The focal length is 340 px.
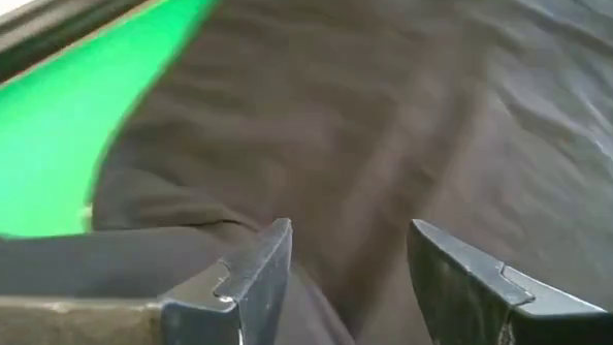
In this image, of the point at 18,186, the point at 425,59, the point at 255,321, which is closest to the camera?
the point at 255,321

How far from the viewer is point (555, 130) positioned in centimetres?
24.7

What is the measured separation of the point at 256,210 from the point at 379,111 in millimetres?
105

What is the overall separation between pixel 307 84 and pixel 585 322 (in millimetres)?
204

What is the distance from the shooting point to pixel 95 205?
17.9 centimetres

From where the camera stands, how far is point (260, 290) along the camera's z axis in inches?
2.81

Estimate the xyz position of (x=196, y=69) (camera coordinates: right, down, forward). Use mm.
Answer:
(-71, -66, 216)

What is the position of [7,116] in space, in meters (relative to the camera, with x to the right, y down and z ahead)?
(-0.167, -0.031, 0.186)

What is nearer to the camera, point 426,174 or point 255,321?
point 255,321

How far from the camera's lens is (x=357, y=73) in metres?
0.235

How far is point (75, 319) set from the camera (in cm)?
3.5

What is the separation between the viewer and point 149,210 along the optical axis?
178 mm

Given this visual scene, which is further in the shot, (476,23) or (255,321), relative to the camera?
(476,23)

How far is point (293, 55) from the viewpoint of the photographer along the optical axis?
233 millimetres

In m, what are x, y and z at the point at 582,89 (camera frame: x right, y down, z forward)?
(0.225, -0.068, 0.269)

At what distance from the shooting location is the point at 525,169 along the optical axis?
23.4 cm

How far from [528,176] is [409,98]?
0.101 meters

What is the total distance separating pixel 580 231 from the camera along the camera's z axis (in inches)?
9.03

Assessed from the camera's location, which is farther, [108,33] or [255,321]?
[108,33]

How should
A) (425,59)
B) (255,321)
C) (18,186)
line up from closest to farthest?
(255,321) → (18,186) → (425,59)

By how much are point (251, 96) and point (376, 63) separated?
0.309 feet

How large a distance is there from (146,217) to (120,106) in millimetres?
72

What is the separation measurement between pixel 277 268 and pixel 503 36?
0.280 m
